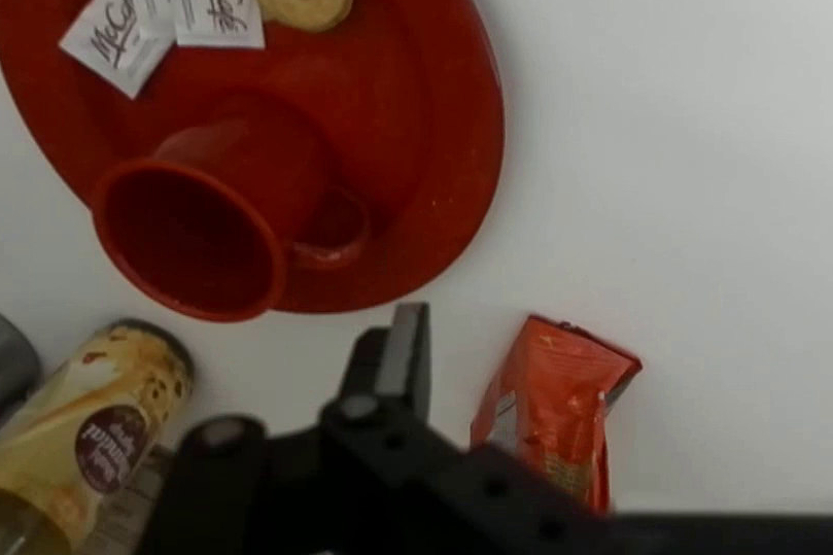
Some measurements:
The width of the red mug is 11.6cm.
